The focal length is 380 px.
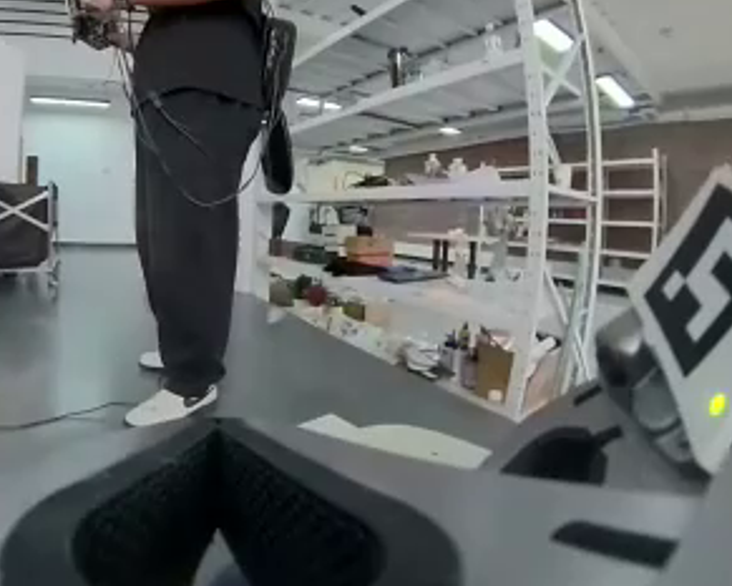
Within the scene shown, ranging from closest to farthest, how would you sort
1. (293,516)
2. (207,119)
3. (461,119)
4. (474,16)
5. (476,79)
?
(293,516) < (207,119) < (476,79) < (474,16) < (461,119)

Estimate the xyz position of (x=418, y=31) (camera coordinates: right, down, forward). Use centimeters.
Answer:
(36.5, -131.0, 178.2)

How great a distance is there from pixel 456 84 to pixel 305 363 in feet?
4.168

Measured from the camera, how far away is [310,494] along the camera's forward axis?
8.2 centimetres

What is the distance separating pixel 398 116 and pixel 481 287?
3.214ft

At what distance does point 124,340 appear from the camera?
150.8 cm

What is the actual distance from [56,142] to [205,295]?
5236mm

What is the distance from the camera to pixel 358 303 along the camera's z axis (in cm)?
283.0

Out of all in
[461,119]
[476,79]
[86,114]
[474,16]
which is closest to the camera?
[476,79]

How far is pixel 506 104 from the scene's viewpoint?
1.781m

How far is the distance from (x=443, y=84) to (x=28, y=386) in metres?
1.882

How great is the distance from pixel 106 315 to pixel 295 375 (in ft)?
3.971

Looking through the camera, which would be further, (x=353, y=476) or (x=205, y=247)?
(x=205, y=247)

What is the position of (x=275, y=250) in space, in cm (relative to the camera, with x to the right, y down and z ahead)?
(-61.3, -29.2, 260.1)

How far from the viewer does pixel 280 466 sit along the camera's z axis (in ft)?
0.301

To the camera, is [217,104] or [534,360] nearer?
[217,104]

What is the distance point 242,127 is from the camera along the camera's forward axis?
864 mm

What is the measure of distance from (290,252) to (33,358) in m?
1.665

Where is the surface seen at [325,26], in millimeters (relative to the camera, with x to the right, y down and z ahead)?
(-213, -2594, 3256)

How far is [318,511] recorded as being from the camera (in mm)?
80

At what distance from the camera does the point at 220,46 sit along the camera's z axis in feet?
2.531

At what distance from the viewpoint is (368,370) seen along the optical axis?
1605 millimetres

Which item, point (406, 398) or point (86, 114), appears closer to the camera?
point (406, 398)
